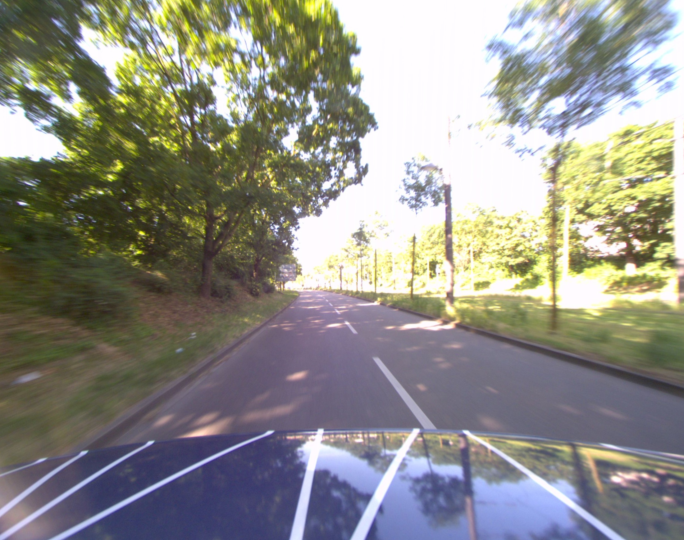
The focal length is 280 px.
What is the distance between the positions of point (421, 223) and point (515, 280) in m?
13.7

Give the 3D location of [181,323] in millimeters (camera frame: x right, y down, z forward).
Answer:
(-4873, 1624, 8076)

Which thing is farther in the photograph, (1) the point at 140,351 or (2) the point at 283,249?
(2) the point at 283,249

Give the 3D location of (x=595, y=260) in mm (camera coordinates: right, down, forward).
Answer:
(25236, -798, 30529)

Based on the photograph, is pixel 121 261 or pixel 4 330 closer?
pixel 4 330

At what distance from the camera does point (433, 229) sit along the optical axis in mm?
36460

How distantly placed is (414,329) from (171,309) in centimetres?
812

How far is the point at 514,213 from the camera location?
3839 centimetres

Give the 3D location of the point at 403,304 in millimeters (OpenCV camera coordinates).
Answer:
(3453, 2031, 16607)

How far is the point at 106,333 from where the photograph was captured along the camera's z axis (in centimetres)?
513

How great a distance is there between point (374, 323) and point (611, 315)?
28.7ft

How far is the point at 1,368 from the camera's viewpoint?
3.19 metres

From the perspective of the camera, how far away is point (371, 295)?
84.8ft

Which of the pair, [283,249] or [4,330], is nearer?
[4,330]

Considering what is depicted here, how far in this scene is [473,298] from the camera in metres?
23.7

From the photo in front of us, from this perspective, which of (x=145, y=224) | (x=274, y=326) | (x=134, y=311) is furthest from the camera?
(x=145, y=224)

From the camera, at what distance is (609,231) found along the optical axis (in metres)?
24.8

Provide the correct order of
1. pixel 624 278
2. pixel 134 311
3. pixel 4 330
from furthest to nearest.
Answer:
pixel 624 278 → pixel 134 311 → pixel 4 330

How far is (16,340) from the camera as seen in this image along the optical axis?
11.9 ft

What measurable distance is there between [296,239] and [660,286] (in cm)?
2768

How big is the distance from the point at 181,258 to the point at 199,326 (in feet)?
31.9

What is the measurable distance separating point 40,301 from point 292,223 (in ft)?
52.6

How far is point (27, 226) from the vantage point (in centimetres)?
691
